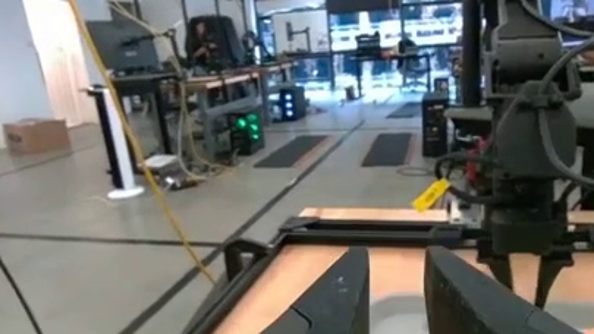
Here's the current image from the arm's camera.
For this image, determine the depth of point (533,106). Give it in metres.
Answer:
0.36m
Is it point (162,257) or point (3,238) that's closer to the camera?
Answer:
point (162,257)
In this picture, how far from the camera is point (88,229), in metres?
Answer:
3.40m
